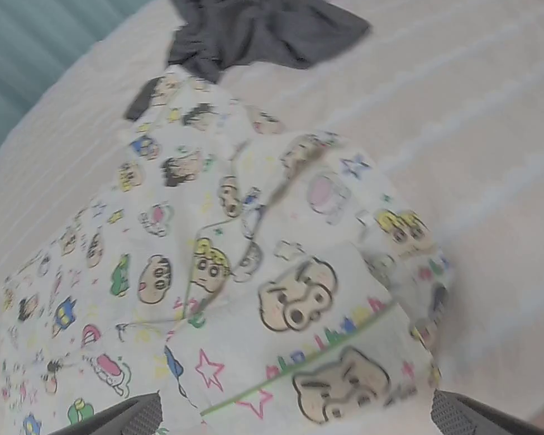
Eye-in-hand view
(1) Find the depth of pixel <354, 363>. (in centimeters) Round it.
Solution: 14 cm.
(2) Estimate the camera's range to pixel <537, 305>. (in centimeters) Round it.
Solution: 15 cm.
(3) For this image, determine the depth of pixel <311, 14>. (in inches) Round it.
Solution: 13 in.
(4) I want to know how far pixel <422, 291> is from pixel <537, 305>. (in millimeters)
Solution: 86 mm.
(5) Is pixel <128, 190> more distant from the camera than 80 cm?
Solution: No.
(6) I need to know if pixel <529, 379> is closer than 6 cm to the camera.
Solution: No.
